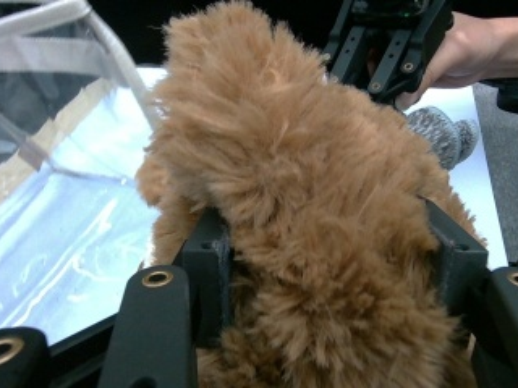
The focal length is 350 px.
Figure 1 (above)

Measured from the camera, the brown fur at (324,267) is seven centimetres away.
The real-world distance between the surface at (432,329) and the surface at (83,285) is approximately thirty-one centimetres.
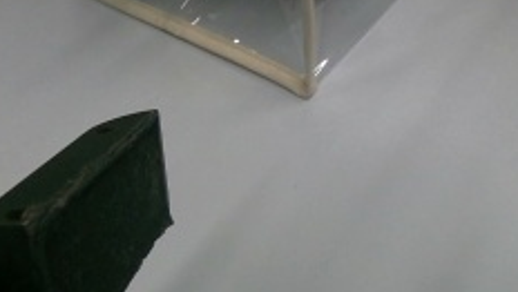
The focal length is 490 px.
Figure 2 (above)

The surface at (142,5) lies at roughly thirty-three centimetres from the camera.
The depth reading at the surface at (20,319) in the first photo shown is thirty centimetres.
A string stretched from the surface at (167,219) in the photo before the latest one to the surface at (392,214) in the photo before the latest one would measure six centimetres.
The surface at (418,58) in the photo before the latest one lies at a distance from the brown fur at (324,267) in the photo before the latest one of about eighteen centimetres.
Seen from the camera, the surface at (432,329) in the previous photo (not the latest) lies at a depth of seven centimetres.
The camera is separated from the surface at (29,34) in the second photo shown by thirty-three centimetres.
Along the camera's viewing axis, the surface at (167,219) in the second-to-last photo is ten centimetres out.
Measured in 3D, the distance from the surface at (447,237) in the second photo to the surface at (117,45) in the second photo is twenty-two centimetres.
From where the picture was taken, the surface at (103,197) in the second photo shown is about eight centimetres away.
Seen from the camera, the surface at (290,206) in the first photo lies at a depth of eight centimetres.
